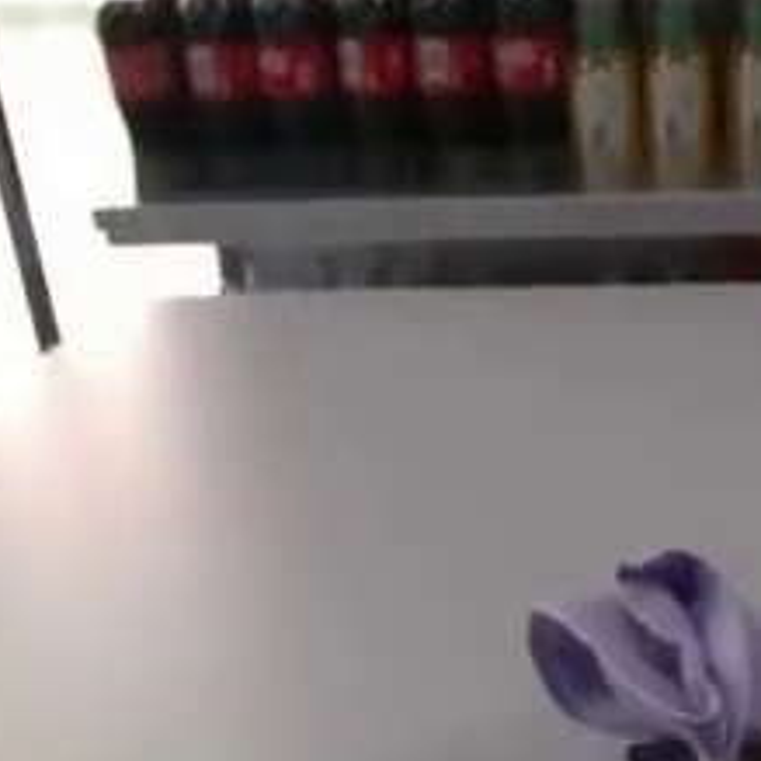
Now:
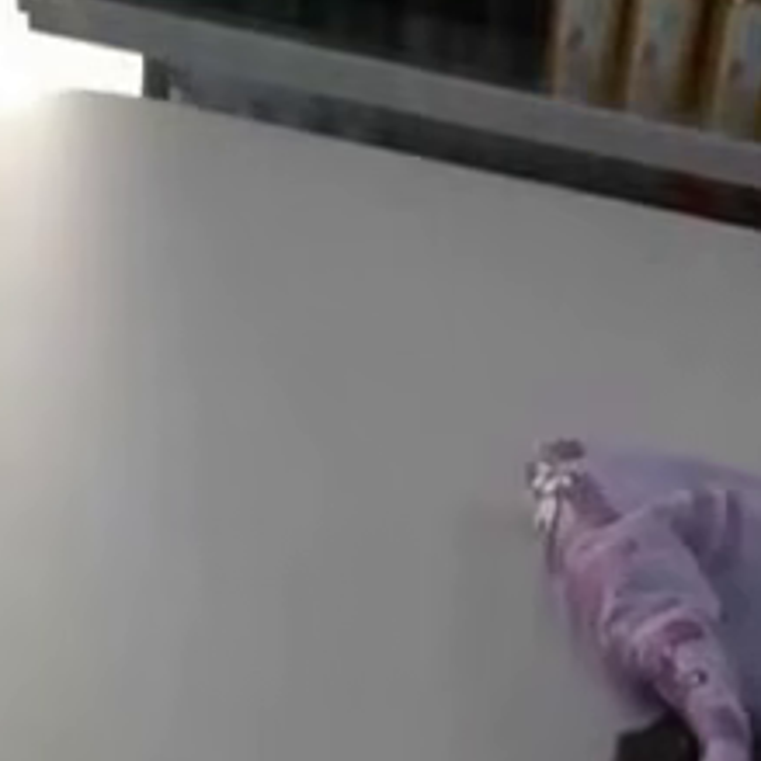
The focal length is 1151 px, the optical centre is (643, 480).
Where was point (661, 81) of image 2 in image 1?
[689, 155]
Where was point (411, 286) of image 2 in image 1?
[461, 414]
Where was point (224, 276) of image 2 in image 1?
[288, 443]
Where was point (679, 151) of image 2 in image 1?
[721, 216]
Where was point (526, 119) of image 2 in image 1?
[571, 220]
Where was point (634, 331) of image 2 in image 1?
[677, 411]
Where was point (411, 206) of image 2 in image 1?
[454, 337]
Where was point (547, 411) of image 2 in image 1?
[600, 507]
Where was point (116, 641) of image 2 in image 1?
out of view
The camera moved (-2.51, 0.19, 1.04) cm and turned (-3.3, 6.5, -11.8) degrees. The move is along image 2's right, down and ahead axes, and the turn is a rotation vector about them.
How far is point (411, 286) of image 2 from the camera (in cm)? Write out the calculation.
In image 1: (461, 414)
Lens distortion: small
Corrected for the turn = (461, 414) rotated by (3.3, -6.5, 11.8) degrees = (349, 295)
Shift in x = 349 − 411 = -62 px
Pixels from centre = 349 − 643 = -294 px
Depth = (focal length × move right − pixels from centre × move ahead) / shift = (1151 × (-2.51) − (-294) × 1.04) / (-62) = (-2889.01 − (-305.76)) / (-62) = -2583.25 / (-62) = 41.7 cm
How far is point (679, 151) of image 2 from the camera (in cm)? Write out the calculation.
In image 1: (721, 216)
Lens distortion: small
Corrected for the turn = (721, 216) rotated by (3.3, -6.5, 11.8) degrees = (651, 155)
Shift in x = 651 − 679 = -28 px
Pixels from centre = 651 − 643 = 8 px
Depth = (focal length × move right − pixels from centre × move ahead) / shift = (1151 × (-2.51) − 8 × 1.04) / (-28) = (-2889.01 − 8.32) / (-28) = -2897.33 / (-28) = 103.5 cm
